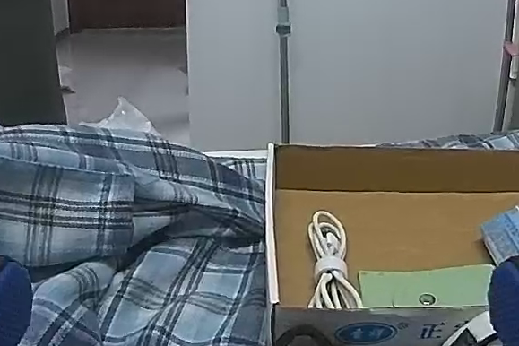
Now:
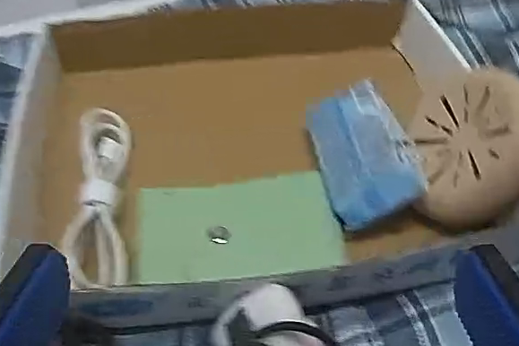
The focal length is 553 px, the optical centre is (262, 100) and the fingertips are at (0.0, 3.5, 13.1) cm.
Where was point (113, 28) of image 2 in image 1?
[323, 154]
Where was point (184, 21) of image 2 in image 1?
[378, 156]
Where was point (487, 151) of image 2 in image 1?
out of view
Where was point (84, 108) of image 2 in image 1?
[307, 209]
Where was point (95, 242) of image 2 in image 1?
[334, 296]
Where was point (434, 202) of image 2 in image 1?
out of view
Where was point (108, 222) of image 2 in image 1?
[345, 282]
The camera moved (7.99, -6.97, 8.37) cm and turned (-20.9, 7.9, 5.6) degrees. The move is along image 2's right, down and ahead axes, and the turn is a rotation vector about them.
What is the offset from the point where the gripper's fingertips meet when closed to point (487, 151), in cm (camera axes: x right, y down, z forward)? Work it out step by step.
In image 1: out of view, so can't triangulate
Depth ~ 24.5 cm
Right of the camera ~ 10.6 cm
Down from the camera ~ 2.4 cm
From the fingertips = (right, down, depth) - fingertips = (10.6, 2.4, 24.5) - (0.0, 3.5, 13.1) = (10.6, -1.1, 11.4) cm
Between the fingers? no
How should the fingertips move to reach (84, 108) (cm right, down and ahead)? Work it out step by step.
In image 1: (307, 209)
Lens distortion: small
Without the rotation = (307, 209) rotated by (20.9, -7.9, -5.6) degrees = (230, 4)
Shift in x = 230 - 84 = 146 px
Pixels from centre = 230 - 262 = -32 px
Depth = (focal length * move right - pixels from centre * move ahead) / shift = (553 * 7.99 - (-32) * 8.37) / 146 = (4418.47 - (-267.84)) / 146 = 4686.31 / 146 = 32.1 cm
Right of the camera ~ -10.7 cm
Down from the camera ~ 0.5 cm
From the fingertips = (right, down, depth) - fingertips = (-10.7, 0.5, 32.1) - (0.0, 3.5, 13.1) = (-10.7, -3.0, 19.0) cm
Between the fingers? no
